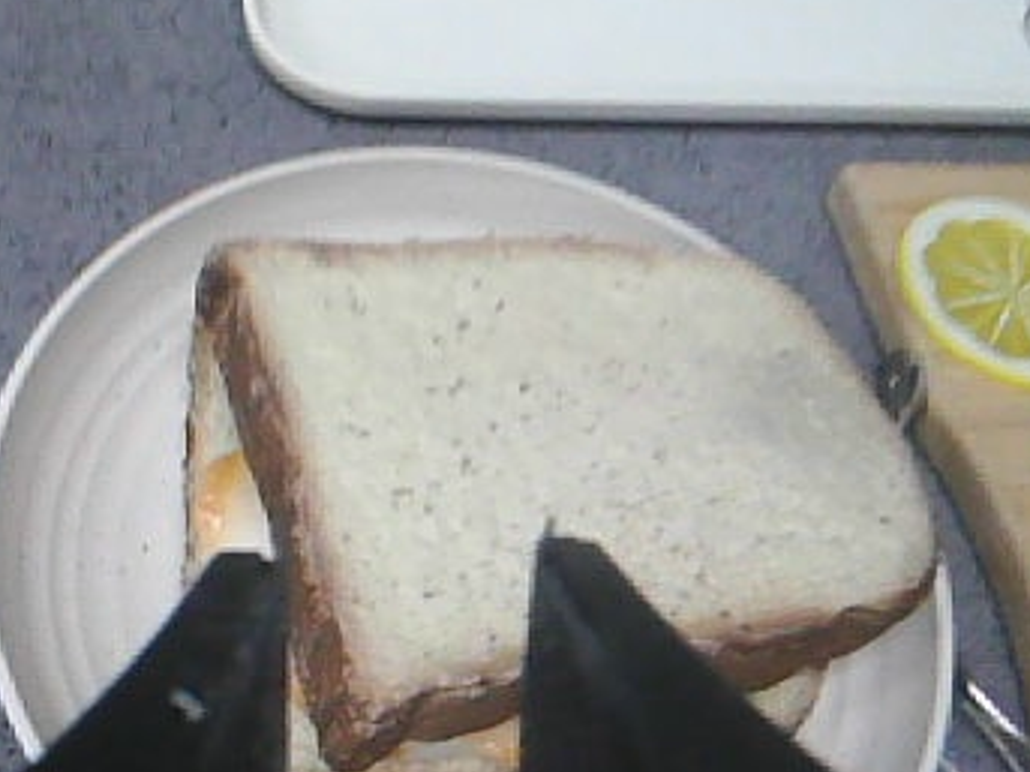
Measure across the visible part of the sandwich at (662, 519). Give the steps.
Actual size: about 15.0 cm
Opposite edges: (187, 525), (928, 516)
Size in the image = sqrt((928 - 187)^2 + (525 - 516)^2) = 741 px
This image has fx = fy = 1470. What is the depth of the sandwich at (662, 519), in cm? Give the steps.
Depth = focal length * actual size / size in the image = 1470 * 15.0 / 741 = 29.8 cm
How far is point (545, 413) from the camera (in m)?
0.291
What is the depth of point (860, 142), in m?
0.424
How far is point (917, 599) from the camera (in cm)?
29.0
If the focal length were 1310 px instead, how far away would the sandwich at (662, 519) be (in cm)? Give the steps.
Depth = focal length * actual size / size in the image = 1310 * 15.0 / 741 = 26.5 cm
